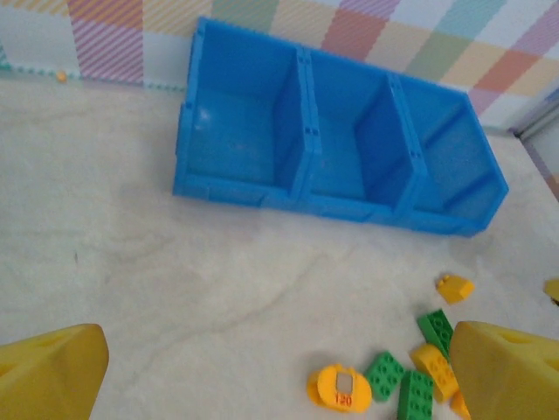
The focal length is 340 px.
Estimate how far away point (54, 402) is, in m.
0.073
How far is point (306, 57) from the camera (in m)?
0.492
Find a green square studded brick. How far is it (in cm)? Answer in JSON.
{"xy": [433, 324], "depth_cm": 44.5}
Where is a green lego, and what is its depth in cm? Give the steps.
Position in the image: (385, 372)
Edge pixels: (370, 366), (395, 386)
Apparent span = √((395 − 370)² + (386 − 366)²) = 32 px
Real span ≈ 3.5 cm
Distance = focal length × real span / apparent span = 340 × 3.5 / 32 = 37.2 cm
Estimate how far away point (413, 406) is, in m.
0.384
